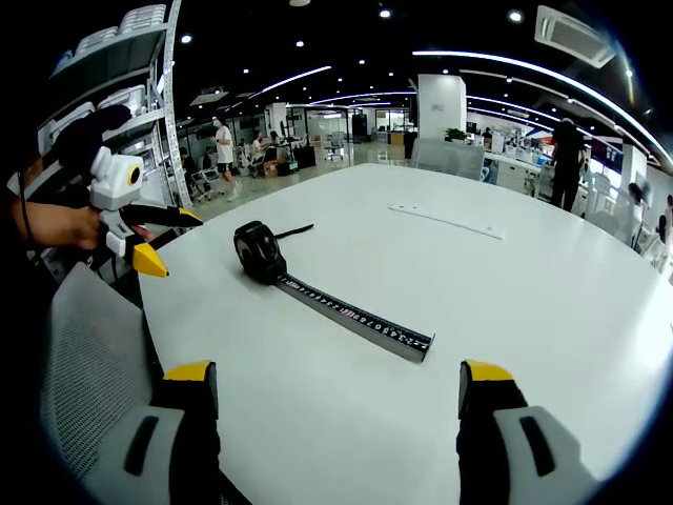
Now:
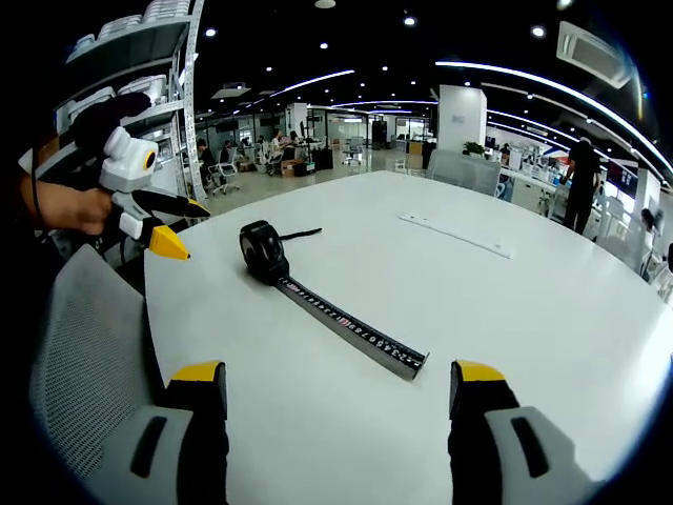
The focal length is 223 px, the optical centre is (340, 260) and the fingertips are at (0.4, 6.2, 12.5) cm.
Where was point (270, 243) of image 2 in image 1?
[266, 242]
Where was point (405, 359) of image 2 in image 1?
[412, 343]
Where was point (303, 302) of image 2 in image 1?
[304, 298]
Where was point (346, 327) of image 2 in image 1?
[350, 318]
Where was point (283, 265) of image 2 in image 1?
[280, 263]
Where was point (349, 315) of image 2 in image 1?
[352, 306]
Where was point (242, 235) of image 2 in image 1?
[236, 236]
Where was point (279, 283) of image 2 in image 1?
[277, 281]
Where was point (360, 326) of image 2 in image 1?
[364, 316]
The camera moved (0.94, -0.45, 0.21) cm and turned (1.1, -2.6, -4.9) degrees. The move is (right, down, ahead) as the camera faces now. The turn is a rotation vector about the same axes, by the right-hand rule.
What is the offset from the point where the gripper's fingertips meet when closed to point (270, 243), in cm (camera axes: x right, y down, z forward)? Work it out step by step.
Same point in image 1: (266, 242)
Lens distortion: small
Without the rotation = (266, 242) rotated by (-1.1, 2.6, 4.9) degrees = (279, 241)
Shift in x = 279 − 270 = 9 px, too small to triangulate
Depth ≈ 30.9 cm
Right of the camera ≈ -10.1 cm
Down from the camera ≈ -2.4 cm
From the fingertips = (right, down, depth) − fingertips = (-10.1, -2.4, 30.9) − (0.4, 6.2, 12.5) = (-10.5, -8.6, 18.4) cm
Between the fingers? no
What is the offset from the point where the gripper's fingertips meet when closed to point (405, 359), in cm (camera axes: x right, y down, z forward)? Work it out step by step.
Same point in image 1: (412, 343)
Lens distortion: too large to triangulate
Depth ≈ 20.0 cm
Right of the camera ≈ 6.4 cm
Down from the camera ≈ 9.9 cm
From the fingertips = (right, down, depth) − fingertips = (6.4, 9.9, 20.0) − (0.4, 6.2, 12.5) = (6.0, 3.7, 7.5) cm
Between the fingers? no
